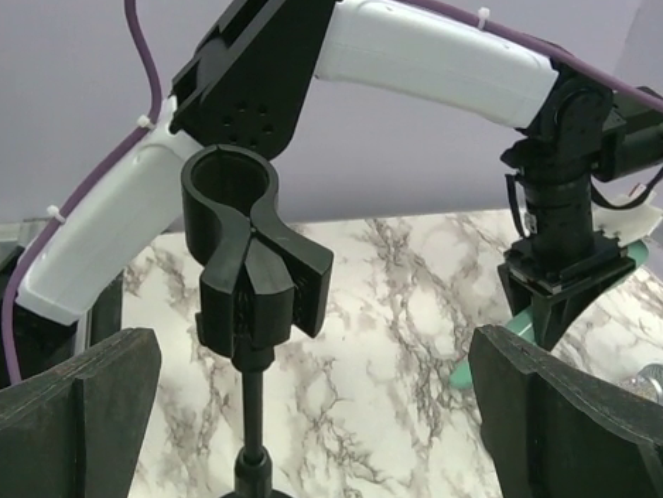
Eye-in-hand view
closest between the surface at (262, 343) and the surface at (4, 9)	The surface at (262, 343).
depth at the surface at (533, 14)	28.9 inches.
the surface at (188, 483) z-depth	18.7 inches.
camera-to-surface at (372, 355) distance	23.9 inches.
